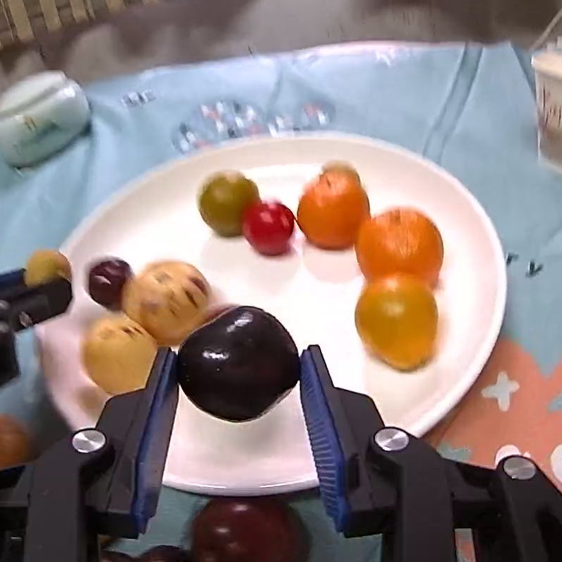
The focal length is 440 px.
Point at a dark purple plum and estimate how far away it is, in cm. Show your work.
Location: (238, 351)
Opposite edges: (192, 403), (284, 326)
Apparent size = sqrt((284 - 192)^2 + (403 - 326)^2) = 120 px
True size ≈ 3.4 cm
Depth = focal length * true size / apparent size = 440 * 3.4 / 120 = 12.5 cm
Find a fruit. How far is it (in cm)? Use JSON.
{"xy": [46, 267], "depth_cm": 19.7}
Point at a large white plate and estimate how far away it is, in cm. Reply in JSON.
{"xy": [459, 226], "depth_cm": 22.4}
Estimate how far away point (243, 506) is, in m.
0.131
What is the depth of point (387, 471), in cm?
7.0
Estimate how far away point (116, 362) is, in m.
0.186
